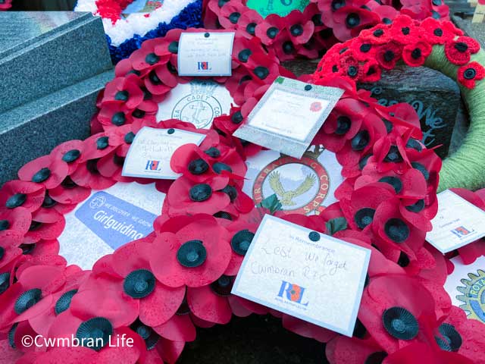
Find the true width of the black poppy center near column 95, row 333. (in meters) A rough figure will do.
About 0.03 m.
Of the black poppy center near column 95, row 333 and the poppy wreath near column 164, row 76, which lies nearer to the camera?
The black poppy center, I think.
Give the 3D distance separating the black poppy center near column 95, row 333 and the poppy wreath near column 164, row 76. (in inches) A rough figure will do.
23 in
